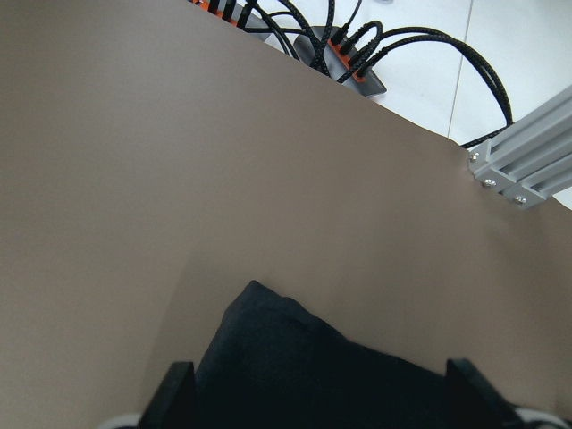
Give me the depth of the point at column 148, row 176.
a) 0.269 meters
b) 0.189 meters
a)

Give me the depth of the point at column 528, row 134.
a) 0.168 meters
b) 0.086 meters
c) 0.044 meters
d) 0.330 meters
d)

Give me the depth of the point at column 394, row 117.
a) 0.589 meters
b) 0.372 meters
b)

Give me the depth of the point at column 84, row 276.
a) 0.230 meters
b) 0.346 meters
a)

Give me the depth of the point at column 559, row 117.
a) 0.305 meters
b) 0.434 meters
a)

